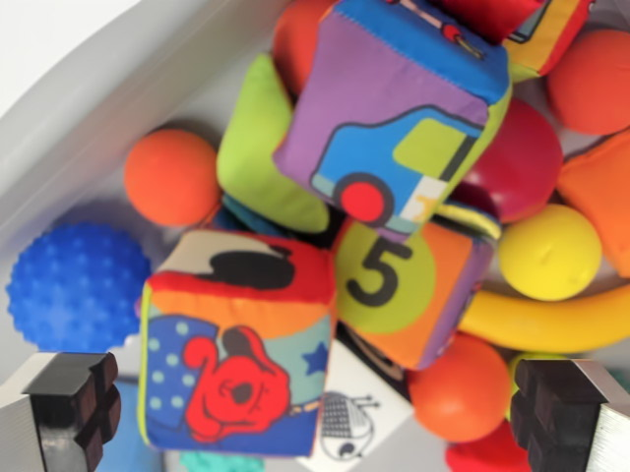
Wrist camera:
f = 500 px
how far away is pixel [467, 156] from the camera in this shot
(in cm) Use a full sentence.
Pixel [467, 156] appears at a camera distance of 19.6 centimetres.

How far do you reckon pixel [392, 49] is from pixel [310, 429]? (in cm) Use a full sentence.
In the real scene, pixel [392, 49] and pixel [310, 429] are separated by 15.9 centimetres, point to point.

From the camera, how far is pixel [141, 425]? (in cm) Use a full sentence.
The camera is separated from pixel [141, 425] by 21.7 centimetres.

